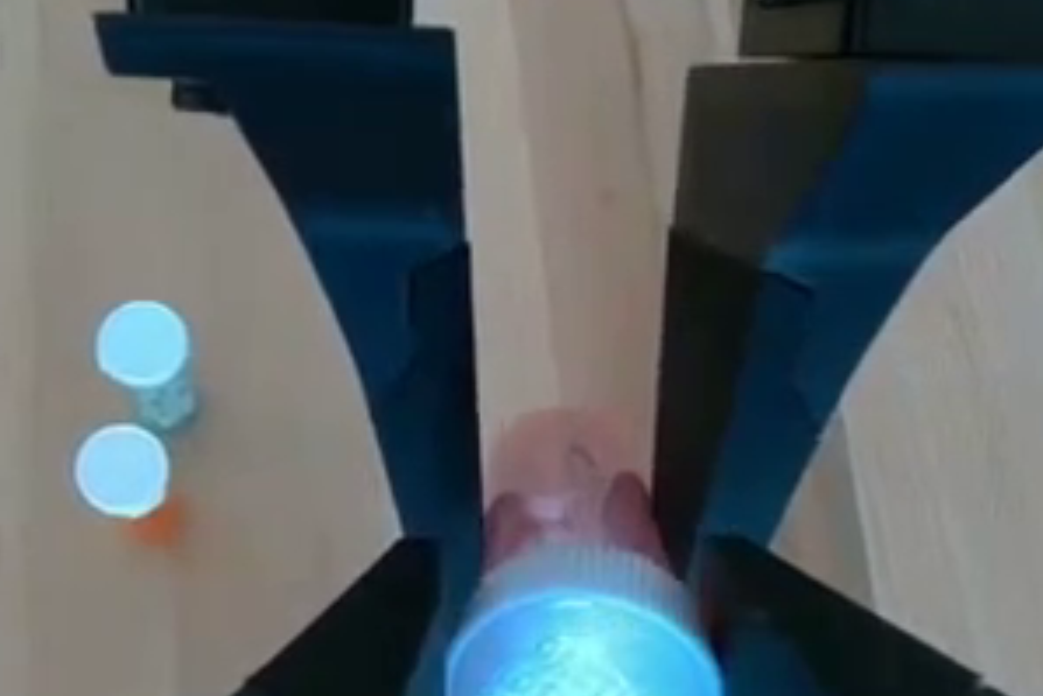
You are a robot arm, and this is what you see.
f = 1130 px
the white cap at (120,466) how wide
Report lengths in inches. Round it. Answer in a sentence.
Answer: A gripper closing on the white cap at (120,466) needs an opening of about 1 inch.
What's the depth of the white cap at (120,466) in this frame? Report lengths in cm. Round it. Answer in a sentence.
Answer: The distance from the camera to the white cap at (120,466) is 33 centimeters.
